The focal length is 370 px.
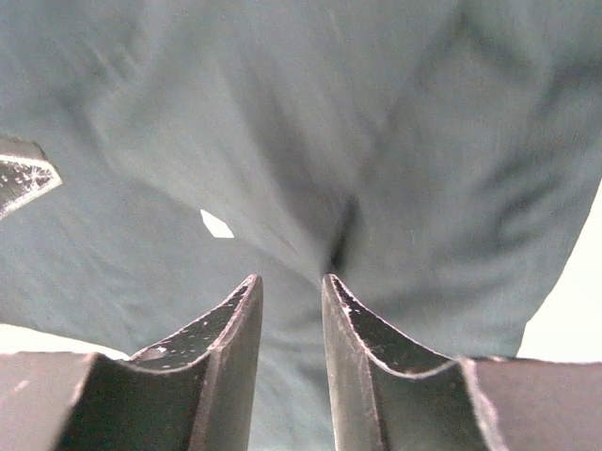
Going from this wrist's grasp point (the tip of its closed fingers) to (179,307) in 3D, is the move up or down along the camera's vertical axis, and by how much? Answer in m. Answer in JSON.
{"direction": "down", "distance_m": 0.042}

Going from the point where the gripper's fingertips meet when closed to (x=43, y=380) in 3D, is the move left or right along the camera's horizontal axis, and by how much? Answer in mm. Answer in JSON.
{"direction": "left", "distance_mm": 19}

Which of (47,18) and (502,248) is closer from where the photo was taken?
(502,248)

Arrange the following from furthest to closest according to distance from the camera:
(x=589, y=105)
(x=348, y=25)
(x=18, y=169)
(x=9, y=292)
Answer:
(x=9, y=292), (x=18, y=169), (x=348, y=25), (x=589, y=105)

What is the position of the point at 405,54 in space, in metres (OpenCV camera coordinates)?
(0.046, -0.075, 0.159)

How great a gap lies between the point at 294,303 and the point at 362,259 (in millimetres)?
59

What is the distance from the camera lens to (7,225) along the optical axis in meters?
0.356

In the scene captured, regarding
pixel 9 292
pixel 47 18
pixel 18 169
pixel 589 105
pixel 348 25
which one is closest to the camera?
pixel 589 105

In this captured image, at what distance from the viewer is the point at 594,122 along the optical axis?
14.0cm

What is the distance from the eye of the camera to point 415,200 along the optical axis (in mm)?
180

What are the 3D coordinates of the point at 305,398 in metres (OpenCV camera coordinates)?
(0.003, 0.123, 0.264)

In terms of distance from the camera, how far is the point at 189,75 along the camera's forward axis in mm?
208

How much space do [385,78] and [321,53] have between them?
33mm

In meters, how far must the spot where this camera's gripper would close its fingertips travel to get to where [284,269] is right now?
0.081

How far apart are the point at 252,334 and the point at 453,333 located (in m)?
0.129

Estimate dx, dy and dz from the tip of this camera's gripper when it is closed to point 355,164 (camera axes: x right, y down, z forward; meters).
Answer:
(0.031, -0.052, 0.037)

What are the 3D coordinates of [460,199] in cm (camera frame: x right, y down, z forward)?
(7.4, -1.3, 17.0)

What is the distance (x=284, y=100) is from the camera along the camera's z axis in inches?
7.47

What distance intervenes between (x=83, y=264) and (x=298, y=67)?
0.868ft

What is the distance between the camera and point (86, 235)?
0.306 metres

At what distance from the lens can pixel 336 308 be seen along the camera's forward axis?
0.342ft

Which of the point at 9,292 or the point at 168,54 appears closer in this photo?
the point at 168,54

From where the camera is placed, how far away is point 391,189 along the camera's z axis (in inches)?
7.19

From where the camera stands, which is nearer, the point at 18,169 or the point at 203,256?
the point at 18,169

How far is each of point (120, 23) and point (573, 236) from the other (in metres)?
0.263

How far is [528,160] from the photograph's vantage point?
15.3 centimetres

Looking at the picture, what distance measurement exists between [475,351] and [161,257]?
0.218 m
